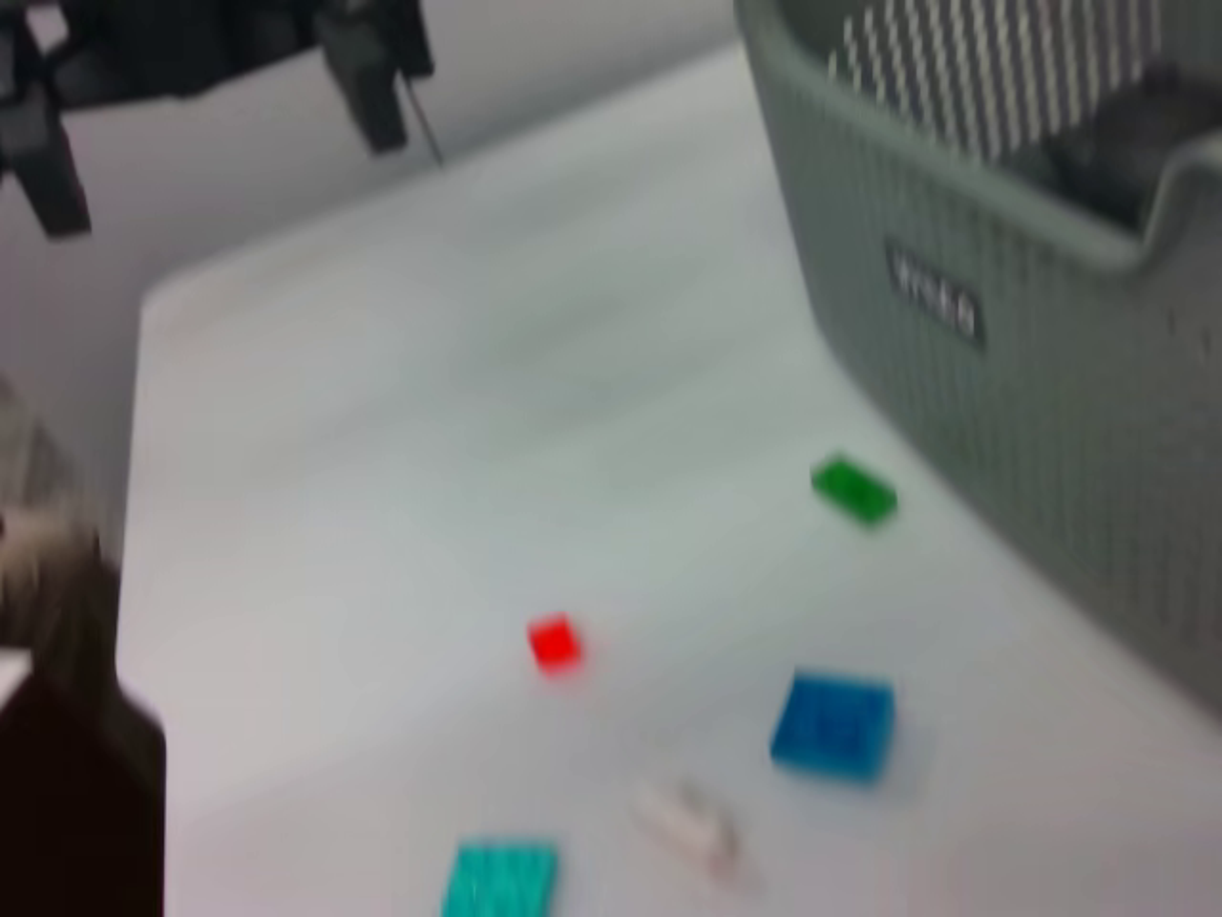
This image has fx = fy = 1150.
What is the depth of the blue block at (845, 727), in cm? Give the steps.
Physical size ≈ 3.3 cm
Edge pixels: (782, 714), (890, 737)
Size in the image = sqrt((890 - 782)^2 + (737 - 714)^2) = 110 px
Depth = focal length * physical size / size in the image = 1150 * 3.3 / 110 = 34.5 cm
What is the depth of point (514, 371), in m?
0.565
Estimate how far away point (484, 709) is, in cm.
40.5
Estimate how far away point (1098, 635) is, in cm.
35.5
